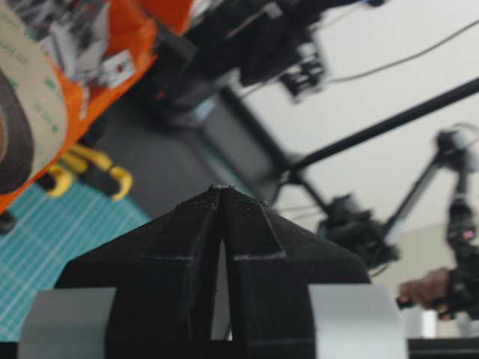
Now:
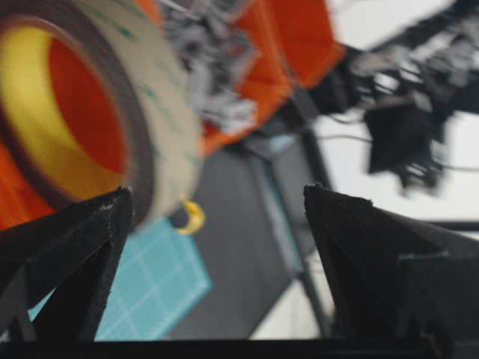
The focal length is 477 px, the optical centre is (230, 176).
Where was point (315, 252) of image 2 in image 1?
[278, 199]
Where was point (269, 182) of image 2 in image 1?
[209, 150]
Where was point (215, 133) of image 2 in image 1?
[104, 91]
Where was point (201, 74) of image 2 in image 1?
[62, 37]
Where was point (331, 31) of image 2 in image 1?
out of view
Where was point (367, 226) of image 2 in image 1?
on the gripper
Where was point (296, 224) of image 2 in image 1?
[248, 179]
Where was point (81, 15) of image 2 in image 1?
out of view
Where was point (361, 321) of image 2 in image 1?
on the gripper
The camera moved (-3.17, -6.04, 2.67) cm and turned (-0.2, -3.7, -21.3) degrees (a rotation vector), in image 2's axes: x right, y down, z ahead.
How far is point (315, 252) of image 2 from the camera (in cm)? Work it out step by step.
Same point in image 1: (278, 199)
Lens distortion: small
With the camera's turn undone = (278, 199) rotated by (0.2, 3.7, 21.3) degrees = (297, 219)
Shift in y = 219 − 252 = -33 px
Pixels from centre = 219 − 176 = 43 px
Depth = (focal length × move down − pixels from centre × move ahead) / shift = (477 × (-6.04) − 43 × 2.67) / (-33) = (-2881.08 − 114.81) / (-33) = -2995.89 / (-33) = 90.8 cm
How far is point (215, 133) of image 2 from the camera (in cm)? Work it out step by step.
Same point in image 1: (104, 91)
Lens distortion: small
With the camera's turn undone = (104, 91) rotated by (0.2, 3.7, 21.3) degrees = (175, 56)
Shift in y = 56 − 133 = -77 px
Pixels from centre = 56 − 176 = -120 px
Depth = (focal length × move down − pixels from centre × move ahead) / shift = (477 × (-6.04) − (-120) × 2.67) / (-77) = (-2881.08 − (-320.4)) / (-77) = -2560.68 / (-77) = 33.3 cm
